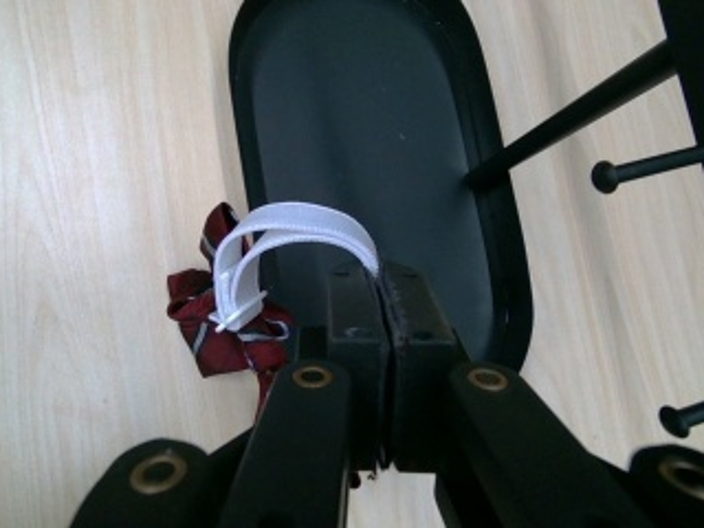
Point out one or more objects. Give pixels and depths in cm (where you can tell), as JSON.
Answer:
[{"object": "bow", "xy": [225, 324]}, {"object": "pegs", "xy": [665, 166], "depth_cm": 13.0}, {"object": "strap", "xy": [298, 236]}]

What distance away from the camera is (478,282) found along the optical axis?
12.28 inches

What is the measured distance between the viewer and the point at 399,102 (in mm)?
312

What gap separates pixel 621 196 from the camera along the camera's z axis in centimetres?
34.0

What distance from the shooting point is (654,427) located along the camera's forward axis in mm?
329

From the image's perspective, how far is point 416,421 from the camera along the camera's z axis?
8.0 centimetres

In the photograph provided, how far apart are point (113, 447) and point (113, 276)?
99mm

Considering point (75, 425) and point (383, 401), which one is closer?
point (383, 401)

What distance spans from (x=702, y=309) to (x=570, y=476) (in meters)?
0.362

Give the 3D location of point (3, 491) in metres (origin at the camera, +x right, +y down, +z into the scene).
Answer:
(-0.193, 0.126, 0.251)

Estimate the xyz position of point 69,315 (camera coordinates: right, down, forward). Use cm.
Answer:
(-16.4, 3.0, 26.6)

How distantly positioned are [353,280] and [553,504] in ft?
0.205

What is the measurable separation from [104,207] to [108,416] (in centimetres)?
12.2

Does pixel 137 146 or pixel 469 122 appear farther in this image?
pixel 469 122

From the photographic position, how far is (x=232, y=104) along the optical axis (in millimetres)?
295

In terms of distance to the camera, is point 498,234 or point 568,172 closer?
point 498,234

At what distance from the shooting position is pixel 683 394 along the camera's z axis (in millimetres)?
335

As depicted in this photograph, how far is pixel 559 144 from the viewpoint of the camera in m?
0.334
